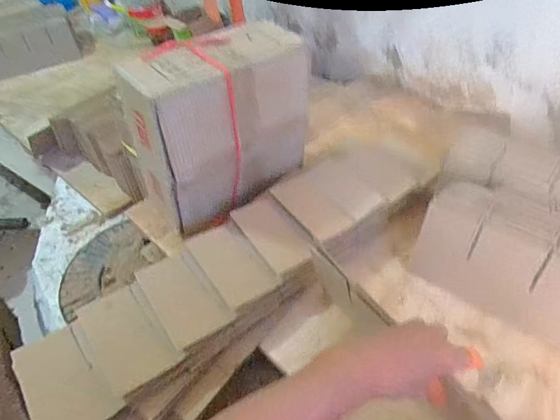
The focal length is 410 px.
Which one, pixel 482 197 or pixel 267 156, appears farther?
pixel 267 156

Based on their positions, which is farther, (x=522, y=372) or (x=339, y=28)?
(x=339, y=28)

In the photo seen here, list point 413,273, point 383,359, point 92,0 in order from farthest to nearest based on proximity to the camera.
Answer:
point 92,0 → point 413,273 → point 383,359

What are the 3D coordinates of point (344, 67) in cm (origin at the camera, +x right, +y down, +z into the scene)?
(17.6, -38.9, 111.0)

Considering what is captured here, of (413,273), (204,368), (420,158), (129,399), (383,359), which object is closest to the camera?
(383,359)

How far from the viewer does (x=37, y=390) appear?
1.484 feet

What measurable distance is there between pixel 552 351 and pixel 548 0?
0.605m

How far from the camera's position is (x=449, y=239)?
1.871 ft

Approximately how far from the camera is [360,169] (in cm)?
72.9

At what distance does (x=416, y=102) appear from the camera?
3.234 feet

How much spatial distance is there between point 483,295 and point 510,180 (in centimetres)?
17.3

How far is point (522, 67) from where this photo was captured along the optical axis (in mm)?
810

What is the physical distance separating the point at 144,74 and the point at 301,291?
37.1cm

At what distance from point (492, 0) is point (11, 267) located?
136.0 centimetres

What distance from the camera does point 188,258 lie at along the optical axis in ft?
1.917

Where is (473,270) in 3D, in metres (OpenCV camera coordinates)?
(0.272, 0.086, 0.571)

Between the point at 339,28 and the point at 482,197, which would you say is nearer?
the point at 482,197

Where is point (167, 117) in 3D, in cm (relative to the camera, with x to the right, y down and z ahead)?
(-14.5, -11.9, 52.2)

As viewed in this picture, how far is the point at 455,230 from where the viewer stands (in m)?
0.562

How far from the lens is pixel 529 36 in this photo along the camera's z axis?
0.774 meters

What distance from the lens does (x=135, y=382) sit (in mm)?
488

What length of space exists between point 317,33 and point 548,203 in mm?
788

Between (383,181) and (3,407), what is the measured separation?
0.750 m
